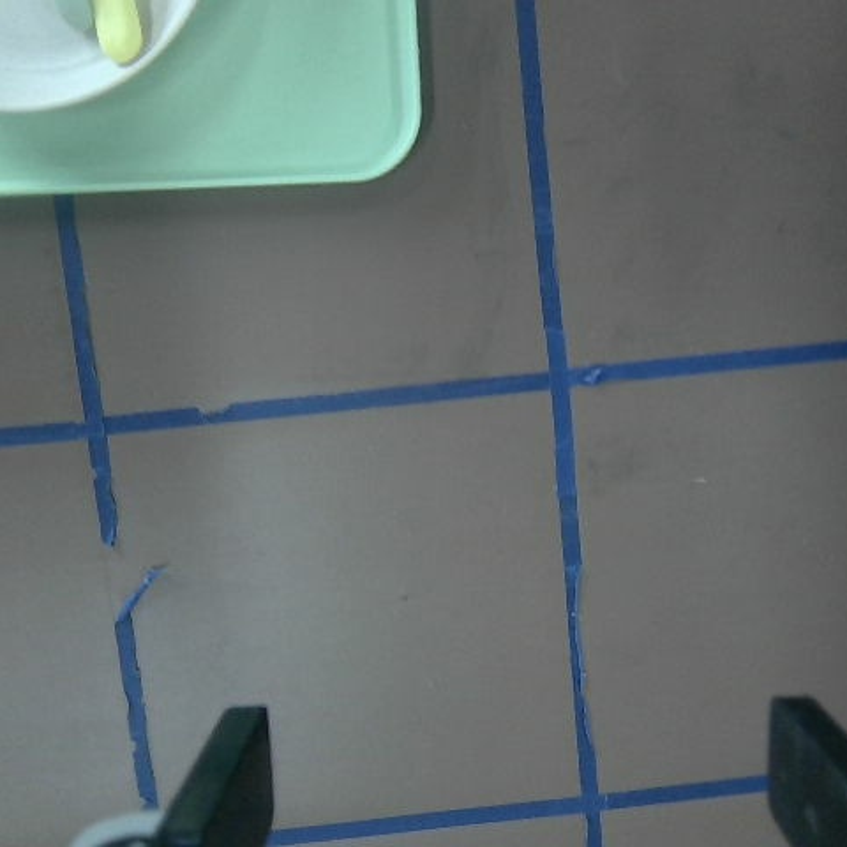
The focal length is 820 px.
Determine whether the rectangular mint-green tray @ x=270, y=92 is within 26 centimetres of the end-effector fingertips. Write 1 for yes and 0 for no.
0
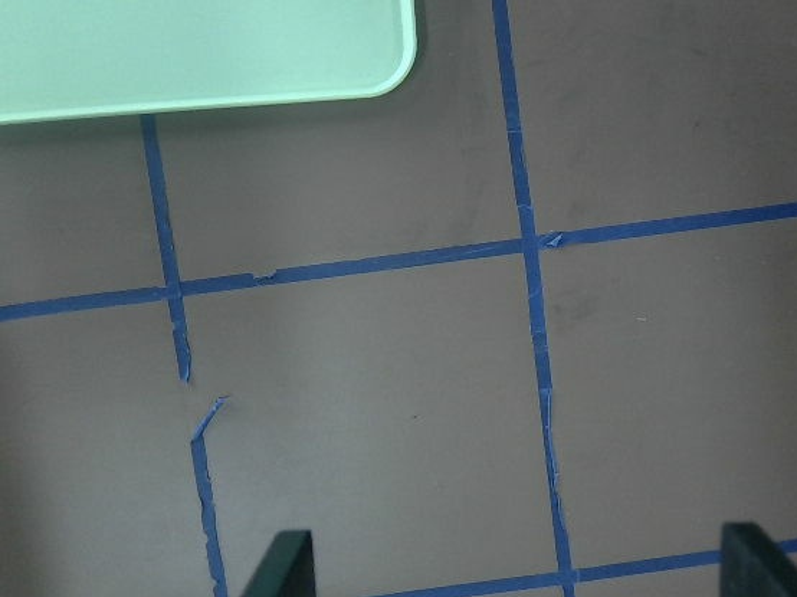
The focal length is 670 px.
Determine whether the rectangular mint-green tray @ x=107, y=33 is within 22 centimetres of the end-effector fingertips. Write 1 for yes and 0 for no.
0
